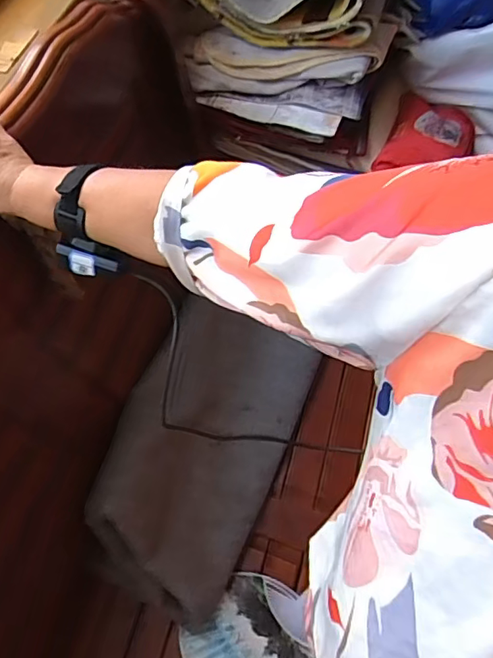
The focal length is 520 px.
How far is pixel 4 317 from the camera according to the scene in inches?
24.61

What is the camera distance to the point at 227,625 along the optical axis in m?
0.87

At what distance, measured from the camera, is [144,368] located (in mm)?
882

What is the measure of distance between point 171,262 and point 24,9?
0.56 meters

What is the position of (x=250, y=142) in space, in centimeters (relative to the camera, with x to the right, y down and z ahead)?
(0.2, -37.2, 98.7)

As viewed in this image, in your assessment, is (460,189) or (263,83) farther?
(263,83)

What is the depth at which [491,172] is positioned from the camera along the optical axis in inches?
9.69

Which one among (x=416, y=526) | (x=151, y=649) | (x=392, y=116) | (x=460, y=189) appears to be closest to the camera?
(x=460, y=189)

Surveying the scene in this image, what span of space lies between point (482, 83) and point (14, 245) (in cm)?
83.2

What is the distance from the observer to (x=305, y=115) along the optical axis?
923 mm

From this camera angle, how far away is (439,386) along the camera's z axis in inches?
10.47

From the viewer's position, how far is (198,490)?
90.3cm

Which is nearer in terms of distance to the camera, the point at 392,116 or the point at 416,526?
the point at 416,526

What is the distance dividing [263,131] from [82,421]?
0.60 metres

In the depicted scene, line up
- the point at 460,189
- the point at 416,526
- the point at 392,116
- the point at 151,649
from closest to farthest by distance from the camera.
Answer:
the point at 460,189, the point at 416,526, the point at 151,649, the point at 392,116

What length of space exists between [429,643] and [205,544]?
2.078 feet

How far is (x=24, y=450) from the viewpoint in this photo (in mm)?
709

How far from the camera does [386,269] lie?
267 mm

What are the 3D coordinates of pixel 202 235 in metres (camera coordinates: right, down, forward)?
(-0.034, -0.069, 0.361)

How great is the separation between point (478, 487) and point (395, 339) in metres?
0.07

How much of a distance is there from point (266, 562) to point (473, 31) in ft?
3.08

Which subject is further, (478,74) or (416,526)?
(478,74)

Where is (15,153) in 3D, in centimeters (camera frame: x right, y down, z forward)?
(-23.3, -17.7, 47.8)
